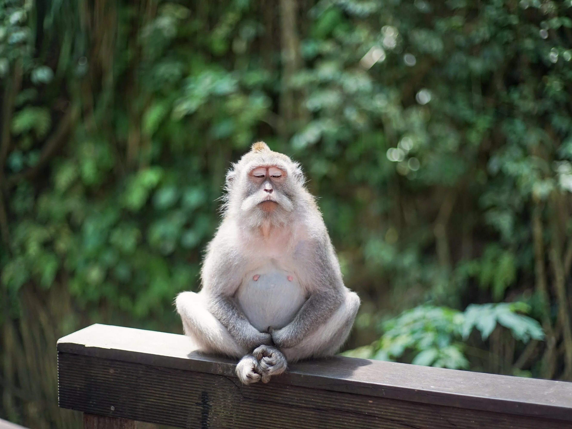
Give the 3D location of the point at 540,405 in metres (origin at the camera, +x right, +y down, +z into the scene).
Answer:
(0.72, 0.54, 1.62)

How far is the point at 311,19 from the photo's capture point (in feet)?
15.9

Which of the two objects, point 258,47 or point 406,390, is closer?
point 406,390

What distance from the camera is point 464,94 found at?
4.52 meters

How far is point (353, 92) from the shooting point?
4.50 metres

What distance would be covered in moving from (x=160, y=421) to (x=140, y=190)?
3060mm

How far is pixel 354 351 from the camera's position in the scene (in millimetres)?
3874

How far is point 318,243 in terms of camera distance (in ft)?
7.62

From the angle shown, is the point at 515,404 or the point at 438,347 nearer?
the point at 515,404

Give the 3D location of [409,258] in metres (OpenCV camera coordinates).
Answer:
(1.03, 0.36, 4.76)

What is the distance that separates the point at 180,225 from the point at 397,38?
2335mm

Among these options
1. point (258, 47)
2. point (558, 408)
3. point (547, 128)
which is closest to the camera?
point (558, 408)

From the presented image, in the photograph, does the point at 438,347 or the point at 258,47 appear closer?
the point at 438,347

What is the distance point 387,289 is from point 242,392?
3.26 meters

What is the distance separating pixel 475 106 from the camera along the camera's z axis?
4481mm

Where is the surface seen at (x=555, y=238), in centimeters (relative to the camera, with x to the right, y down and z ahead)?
(199, 18, 424)

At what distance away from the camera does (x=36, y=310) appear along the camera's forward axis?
502cm

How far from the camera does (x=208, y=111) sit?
479 centimetres

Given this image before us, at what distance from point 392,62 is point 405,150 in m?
0.71

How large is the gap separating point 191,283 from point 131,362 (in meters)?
2.95

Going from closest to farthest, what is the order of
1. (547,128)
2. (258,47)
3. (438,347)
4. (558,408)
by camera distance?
(558,408) → (438,347) → (547,128) → (258,47)

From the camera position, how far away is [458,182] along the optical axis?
188 inches

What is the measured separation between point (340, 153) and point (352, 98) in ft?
1.73
